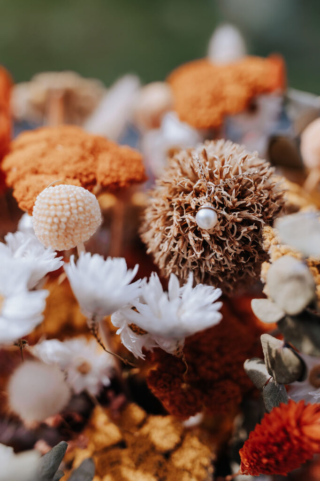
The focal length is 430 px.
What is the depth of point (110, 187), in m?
0.13
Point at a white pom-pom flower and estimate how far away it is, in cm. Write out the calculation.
Position in the image: (173, 311)
Edges: (111, 319), (221, 305)
Size in pixels = sqrt((221 - 111)^2 + (319 - 305)^2) = 111 px
True size: about 2.6 cm
Distance = focal length * true size / size in pixels = 430 * 2.6 / 111 = 10.1 cm
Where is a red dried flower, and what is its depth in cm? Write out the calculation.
Position in the image: (209, 365)
Edges: (167, 409), (255, 318)
Size in pixels = sqrt((255 - 167)^2 + (409 - 318)^2) = 127 px
True size: about 3.7 cm
Distance = focal length * true size / size in pixels = 430 * 3.7 / 127 = 12.5 cm
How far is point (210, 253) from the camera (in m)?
0.11
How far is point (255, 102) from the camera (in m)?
0.17
